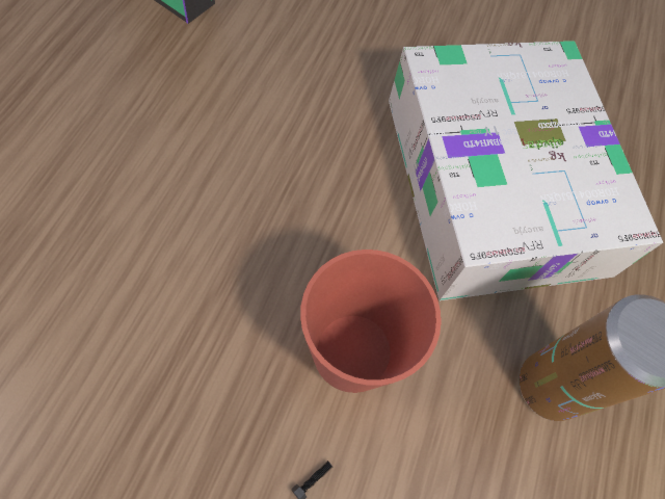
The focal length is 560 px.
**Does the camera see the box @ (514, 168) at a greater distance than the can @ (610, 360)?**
yes

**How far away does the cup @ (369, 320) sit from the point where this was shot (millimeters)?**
Roughly 426 millimeters.

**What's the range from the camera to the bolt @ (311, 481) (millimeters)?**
Somewhere near 372 millimeters.

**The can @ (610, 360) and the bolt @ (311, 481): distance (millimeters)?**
Approximately 204 millimeters.

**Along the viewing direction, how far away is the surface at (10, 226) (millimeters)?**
About 437 millimeters from the camera.

